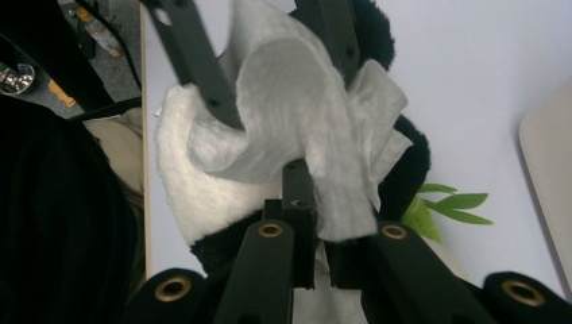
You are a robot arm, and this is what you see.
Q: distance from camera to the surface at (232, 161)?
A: 0.112 m
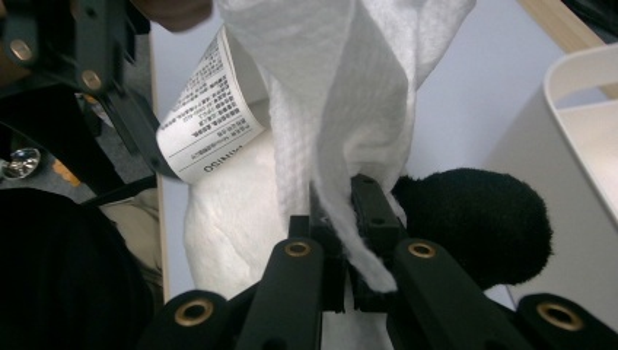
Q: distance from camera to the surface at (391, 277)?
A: 0.072 m
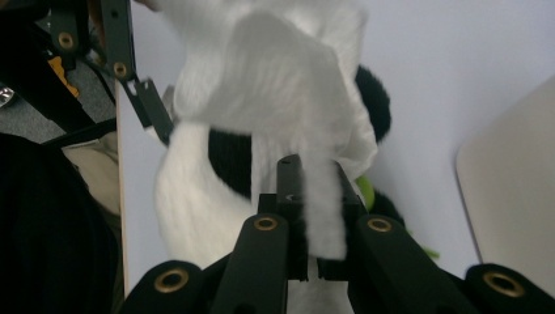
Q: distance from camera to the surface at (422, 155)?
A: 0.266 m
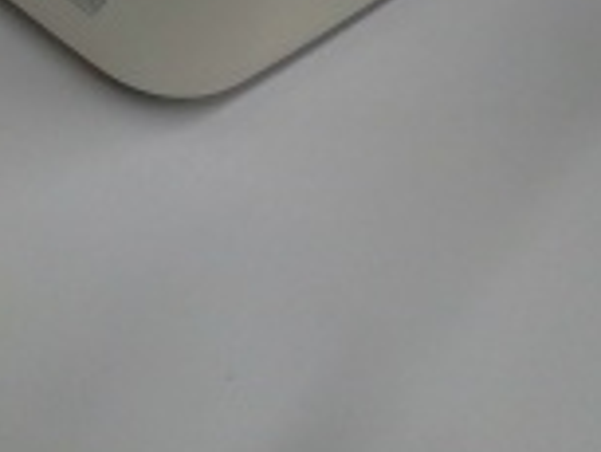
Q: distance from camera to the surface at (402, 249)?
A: 0.243 m
